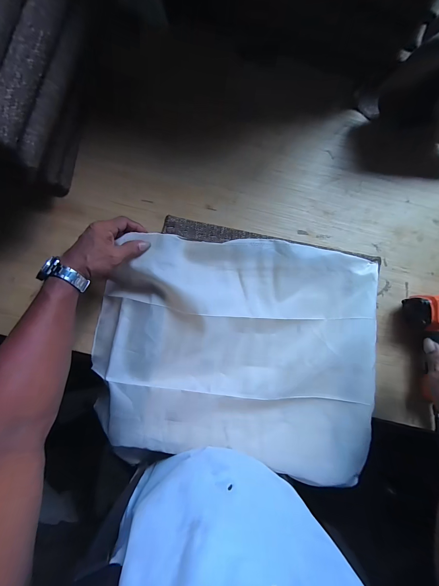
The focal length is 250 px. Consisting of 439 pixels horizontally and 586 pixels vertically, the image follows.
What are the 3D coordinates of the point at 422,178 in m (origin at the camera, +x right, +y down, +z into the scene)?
(0.416, -0.234, 0.510)

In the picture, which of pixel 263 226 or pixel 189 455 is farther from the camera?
pixel 263 226

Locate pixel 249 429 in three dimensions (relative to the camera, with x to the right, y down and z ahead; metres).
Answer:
(0.053, 0.243, 0.442)

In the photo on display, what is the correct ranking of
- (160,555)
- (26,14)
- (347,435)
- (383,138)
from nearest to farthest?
1. (160,555)
2. (26,14)
3. (347,435)
4. (383,138)

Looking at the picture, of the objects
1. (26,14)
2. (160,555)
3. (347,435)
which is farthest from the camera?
(347,435)

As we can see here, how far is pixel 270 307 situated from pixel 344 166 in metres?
0.33

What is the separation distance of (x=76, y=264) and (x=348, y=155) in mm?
549

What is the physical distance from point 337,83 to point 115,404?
0.75m

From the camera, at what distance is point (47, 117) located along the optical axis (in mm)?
361

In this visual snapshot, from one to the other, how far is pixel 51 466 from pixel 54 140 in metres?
1.29

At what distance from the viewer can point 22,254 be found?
0.47 meters

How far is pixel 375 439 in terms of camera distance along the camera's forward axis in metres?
0.58

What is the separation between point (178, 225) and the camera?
1.475 feet

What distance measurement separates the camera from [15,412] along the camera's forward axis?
0.27m

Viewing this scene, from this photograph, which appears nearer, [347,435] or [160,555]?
[160,555]

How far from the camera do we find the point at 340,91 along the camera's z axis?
1.673 feet

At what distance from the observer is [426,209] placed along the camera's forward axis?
1.662ft

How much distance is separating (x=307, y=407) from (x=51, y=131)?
24.32 inches

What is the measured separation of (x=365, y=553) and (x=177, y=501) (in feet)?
1.83

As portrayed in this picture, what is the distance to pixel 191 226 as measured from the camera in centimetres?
45.0

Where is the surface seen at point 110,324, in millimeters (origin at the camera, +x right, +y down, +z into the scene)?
(-203, 58, 464)

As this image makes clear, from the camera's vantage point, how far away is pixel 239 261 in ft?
1.48
